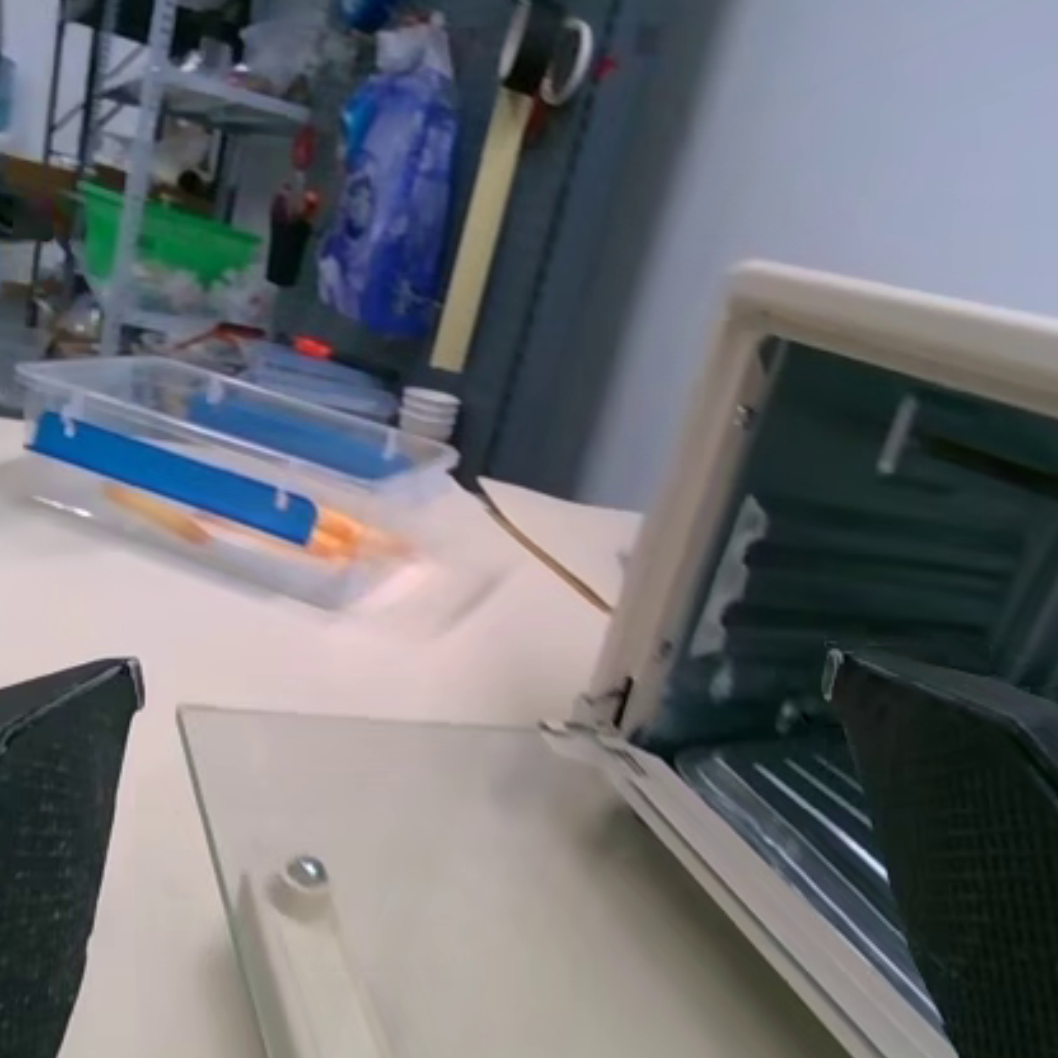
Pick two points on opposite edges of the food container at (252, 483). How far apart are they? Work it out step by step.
Real size ≈ 24.5 cm
Opposite edges: (27, 411), (429, 540)
Apparent size = sqrt((429 - 27)^2 + (540 - 411)^2) = 422 px
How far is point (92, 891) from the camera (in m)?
0.09
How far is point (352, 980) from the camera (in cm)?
22.8
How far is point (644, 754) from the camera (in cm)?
33.3
